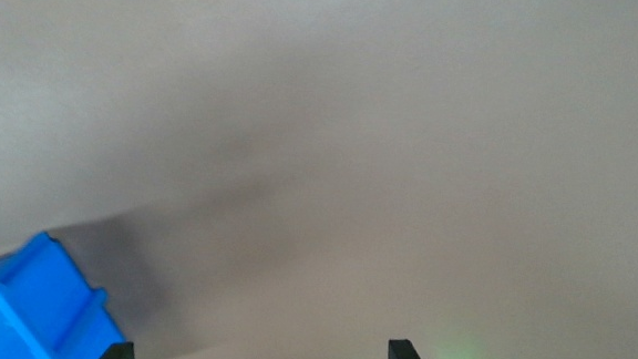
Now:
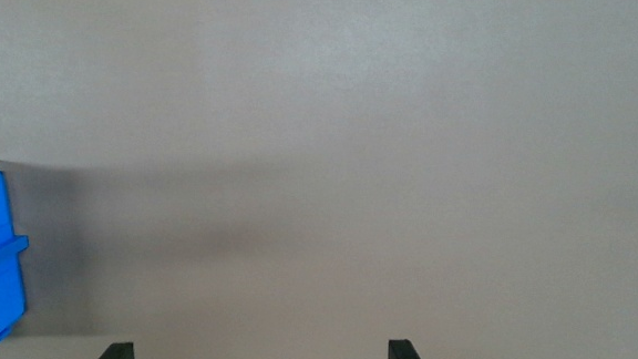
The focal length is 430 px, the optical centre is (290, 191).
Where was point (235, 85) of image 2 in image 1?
[241, 79]
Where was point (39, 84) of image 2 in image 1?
[50, 147]
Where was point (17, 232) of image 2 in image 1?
[92, 286]
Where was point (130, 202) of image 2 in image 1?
[182, 228]
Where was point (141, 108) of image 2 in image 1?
[155, 135]
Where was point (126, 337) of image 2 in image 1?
[227, 344]
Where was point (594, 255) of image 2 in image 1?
out of view
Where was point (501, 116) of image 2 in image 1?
[553, 5]
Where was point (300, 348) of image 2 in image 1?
[394, 308]
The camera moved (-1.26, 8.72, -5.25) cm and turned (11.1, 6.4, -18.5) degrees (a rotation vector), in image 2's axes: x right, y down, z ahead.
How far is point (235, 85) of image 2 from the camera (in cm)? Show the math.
Match in image 1: (241, 79)
Lens distortion: small
With the camera's turn undone = (241, 79) rotated by (-11.1, -6.4, 18.5) degrees = (219, 145)
Shift in y = 145 - 85 = 60 px
Pixels from centre = 145 - 191 = -46 px
Depth = (focal length * move down - pixels from centre * move ahead) / shift = (430 * 8.72 - (-46) * (-5.25)) / 60 = (3749.6 - 241.5) / 60 = 3508.1 / 60 = 58.5 cm
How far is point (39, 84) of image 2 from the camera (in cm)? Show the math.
Match in image 1: (50, 147)
Lens distortion: small
With the camera's turn undone = (50, 147) rotated by (-11.1, -6.4, 18.5) degrees = (4, 143)
Shift in y = 143 - 84 = 59 px
Pixels from centre = 143 - 191 = -48 px
Depth = (focal length * move down - pixels from centre * move ahead) / shift = (430 * 8.72 - (-48) * (-5.25)) / 59 = (3749.6 - 252) / 59 = 3497.6 / 59 = 59.3 cm
